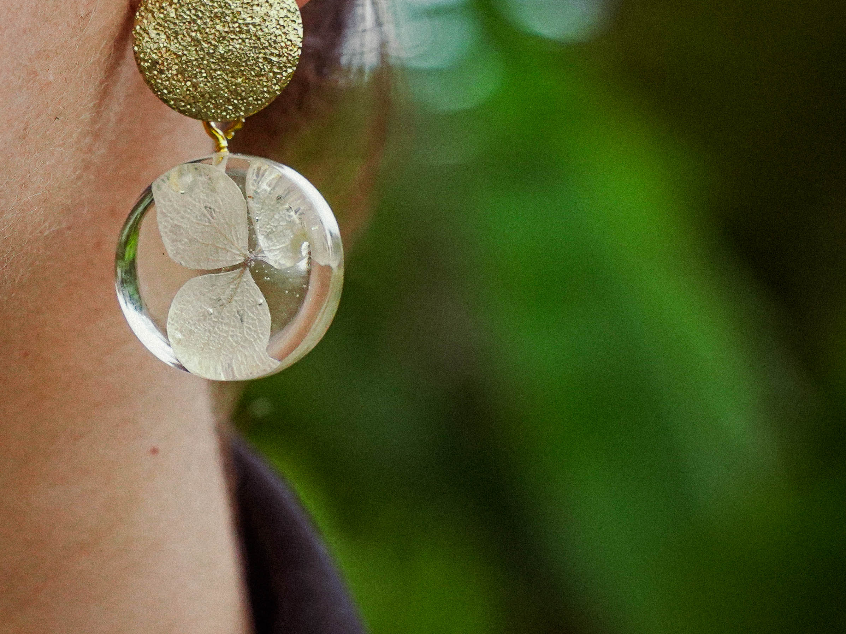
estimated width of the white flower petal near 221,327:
1 cm
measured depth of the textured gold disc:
20 cm
